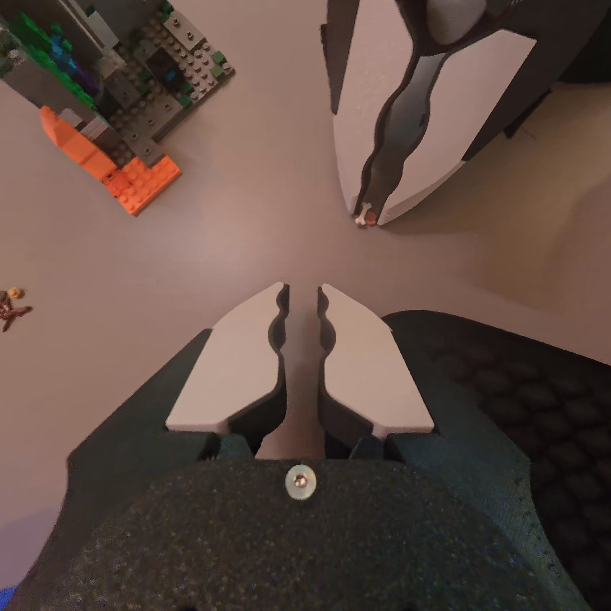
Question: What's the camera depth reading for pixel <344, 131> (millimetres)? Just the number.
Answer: 132

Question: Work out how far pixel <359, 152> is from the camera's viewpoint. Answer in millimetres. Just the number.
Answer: 136

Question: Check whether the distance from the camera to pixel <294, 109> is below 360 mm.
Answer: Yes

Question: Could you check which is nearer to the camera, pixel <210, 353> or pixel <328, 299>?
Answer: pixel <210, 353>

